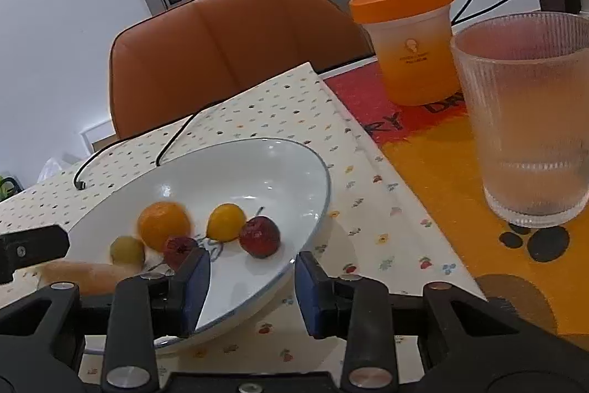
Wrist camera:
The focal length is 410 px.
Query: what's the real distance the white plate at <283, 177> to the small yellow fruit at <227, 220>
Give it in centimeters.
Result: 4.9
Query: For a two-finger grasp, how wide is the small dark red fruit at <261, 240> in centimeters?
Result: 2.4
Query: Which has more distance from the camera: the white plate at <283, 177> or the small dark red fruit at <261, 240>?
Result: white plate
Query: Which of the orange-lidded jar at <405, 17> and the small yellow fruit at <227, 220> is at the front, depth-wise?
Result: small yellow fruit
